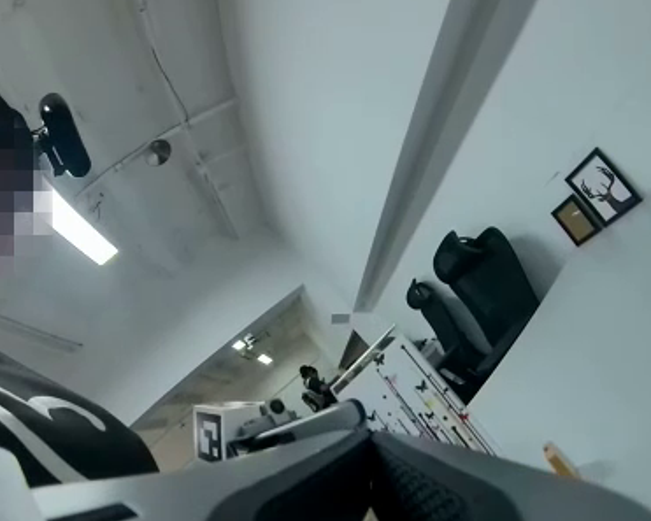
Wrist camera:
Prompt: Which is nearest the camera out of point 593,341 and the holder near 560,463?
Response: holder near 560,463

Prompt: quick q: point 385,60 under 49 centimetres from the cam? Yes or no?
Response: no

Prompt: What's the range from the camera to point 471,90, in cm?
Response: 71.8

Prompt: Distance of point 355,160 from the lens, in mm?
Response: 1220

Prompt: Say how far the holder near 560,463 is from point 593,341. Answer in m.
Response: 0.250

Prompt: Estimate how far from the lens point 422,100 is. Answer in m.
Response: 0.782

